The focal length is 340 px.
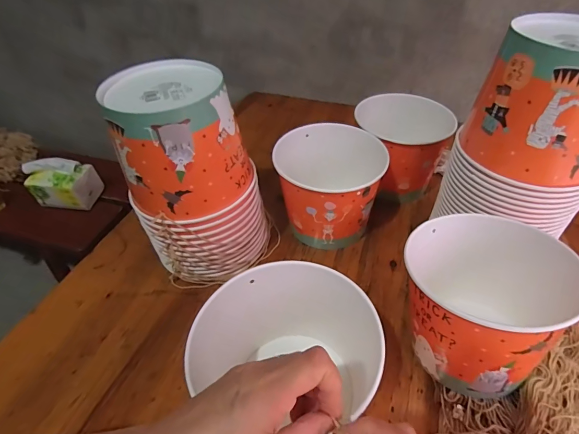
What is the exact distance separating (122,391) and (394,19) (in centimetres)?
80.4

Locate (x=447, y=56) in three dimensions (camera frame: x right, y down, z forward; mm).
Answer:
(342, -346, 713)

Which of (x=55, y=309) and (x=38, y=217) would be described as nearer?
(x=55, y=309)

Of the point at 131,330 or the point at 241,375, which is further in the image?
the point at 131,330

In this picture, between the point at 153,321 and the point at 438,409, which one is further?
the point at 153,321

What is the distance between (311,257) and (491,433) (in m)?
0.300

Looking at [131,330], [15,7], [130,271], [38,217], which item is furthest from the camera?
[15,7]

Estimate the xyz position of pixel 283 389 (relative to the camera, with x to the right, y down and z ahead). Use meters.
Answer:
(-0.003, 0.104, 0.207)

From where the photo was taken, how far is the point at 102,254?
54.7 cm

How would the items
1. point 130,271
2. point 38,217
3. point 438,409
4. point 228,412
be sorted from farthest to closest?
point 38,217
point 130,271
point 438,409
point 228,412

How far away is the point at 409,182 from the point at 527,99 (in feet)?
0.838

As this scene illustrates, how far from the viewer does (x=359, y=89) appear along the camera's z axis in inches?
32.20

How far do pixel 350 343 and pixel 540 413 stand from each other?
0.640 ft

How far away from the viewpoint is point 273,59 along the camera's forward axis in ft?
2.818

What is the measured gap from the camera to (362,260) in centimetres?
51.8

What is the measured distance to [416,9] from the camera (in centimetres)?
68.9

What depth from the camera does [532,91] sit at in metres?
0.315

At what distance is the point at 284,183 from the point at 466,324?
0.285 meters

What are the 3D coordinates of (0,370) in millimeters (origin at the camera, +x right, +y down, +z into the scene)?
(-331, 177, 425)

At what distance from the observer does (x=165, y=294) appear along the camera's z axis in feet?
1.623

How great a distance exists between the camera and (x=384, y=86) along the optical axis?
31.32 inches

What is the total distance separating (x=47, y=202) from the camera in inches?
36.40

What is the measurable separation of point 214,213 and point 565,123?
0.384 m
